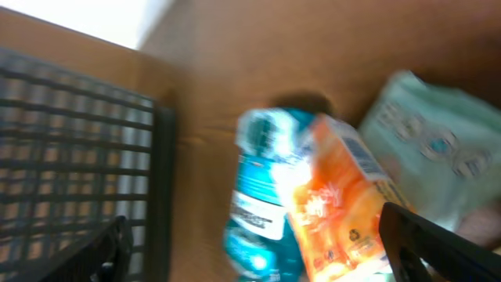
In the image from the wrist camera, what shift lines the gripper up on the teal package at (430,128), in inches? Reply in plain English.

3.3 inches right and 1.1 inches up in the tool frame.

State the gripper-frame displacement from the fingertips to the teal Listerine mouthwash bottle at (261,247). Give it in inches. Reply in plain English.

Move 0.4 inches right, 2.9 inches down and 2.4 inches forward.

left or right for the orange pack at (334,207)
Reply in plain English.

Right, that's it.

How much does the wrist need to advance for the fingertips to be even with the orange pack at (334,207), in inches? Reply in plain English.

The orange pack at (334,207) is 1.3 inches ahead.

